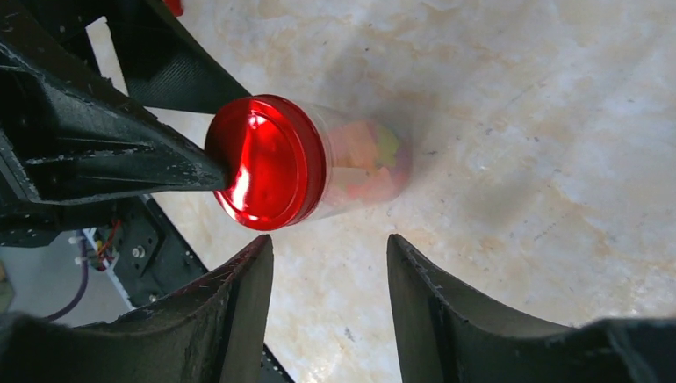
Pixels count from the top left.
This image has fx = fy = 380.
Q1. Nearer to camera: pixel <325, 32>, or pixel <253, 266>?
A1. Pixel <253, 266>

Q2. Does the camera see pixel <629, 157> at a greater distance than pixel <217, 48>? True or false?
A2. False

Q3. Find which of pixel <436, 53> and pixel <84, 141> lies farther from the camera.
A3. Pixel <436, 53>

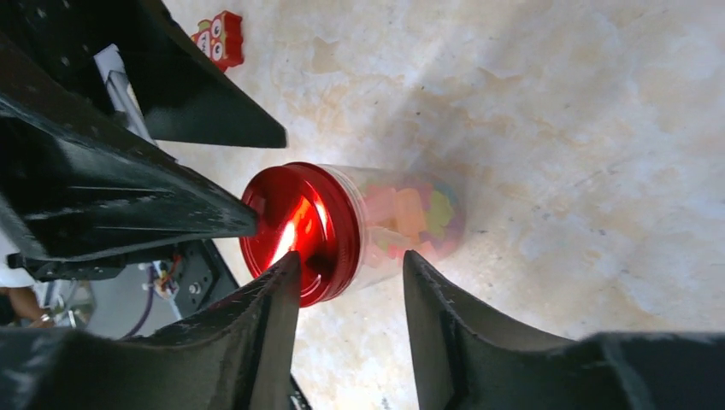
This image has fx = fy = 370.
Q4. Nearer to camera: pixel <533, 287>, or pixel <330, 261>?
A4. Pixel <330, 261>

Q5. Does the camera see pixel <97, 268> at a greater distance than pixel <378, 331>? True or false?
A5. True

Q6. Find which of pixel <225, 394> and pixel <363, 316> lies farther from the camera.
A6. Pixel <363, 316>

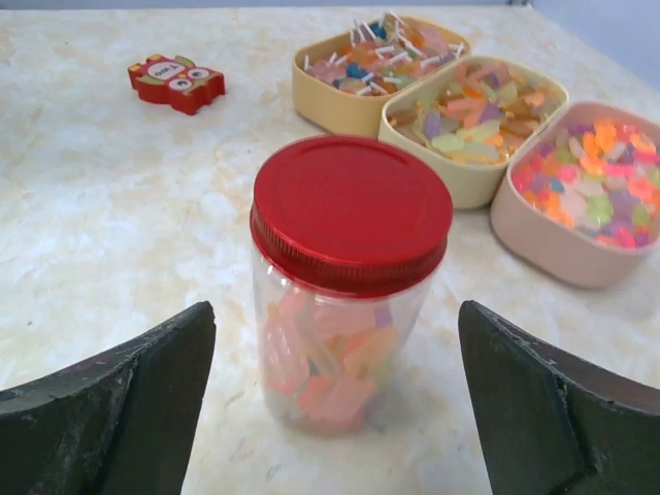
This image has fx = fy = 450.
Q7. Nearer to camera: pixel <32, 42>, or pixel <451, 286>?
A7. Pixel <451, 286>

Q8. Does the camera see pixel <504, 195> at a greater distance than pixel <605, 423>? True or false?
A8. True

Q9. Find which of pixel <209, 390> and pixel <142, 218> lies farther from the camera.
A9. Pixel <142, 218>

